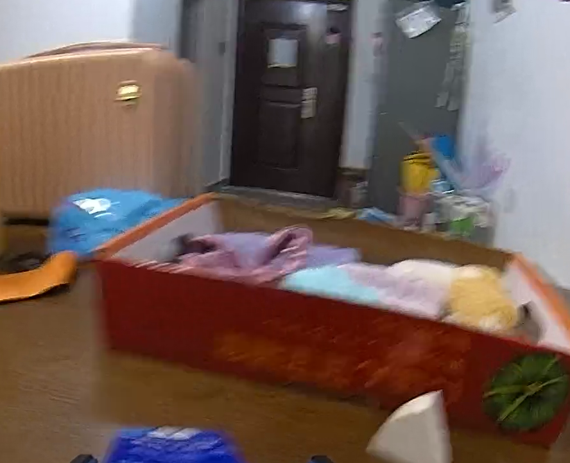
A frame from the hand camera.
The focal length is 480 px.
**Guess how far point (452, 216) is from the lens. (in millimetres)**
2006 mm

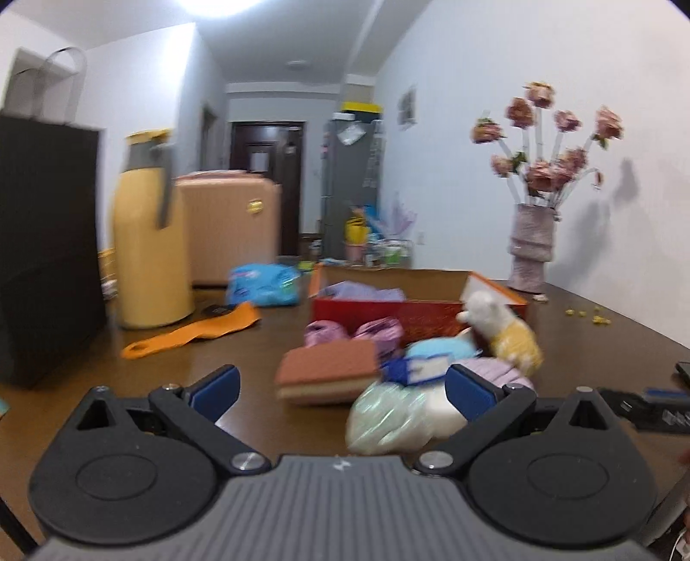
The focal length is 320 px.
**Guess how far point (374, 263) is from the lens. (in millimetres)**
2516 mm

